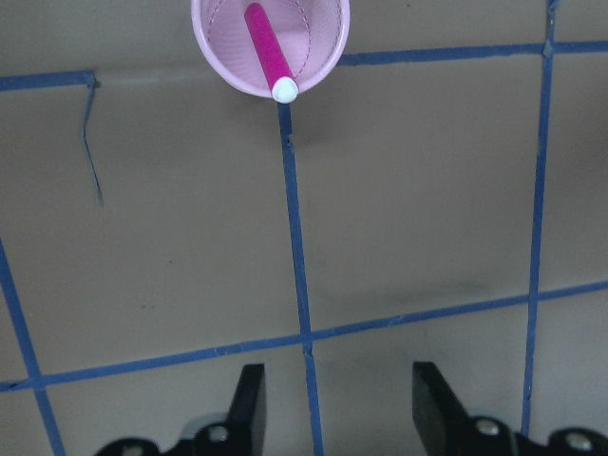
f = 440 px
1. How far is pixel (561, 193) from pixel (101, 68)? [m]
I get 0.423m.
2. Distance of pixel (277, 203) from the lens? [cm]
It's about 38.1cm away.
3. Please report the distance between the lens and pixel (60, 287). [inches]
Approximately 14.4in.
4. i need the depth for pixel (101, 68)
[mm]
Roughly 330mm.
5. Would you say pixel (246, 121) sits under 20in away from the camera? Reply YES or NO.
YES.
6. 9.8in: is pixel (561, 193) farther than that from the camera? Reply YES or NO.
YES.
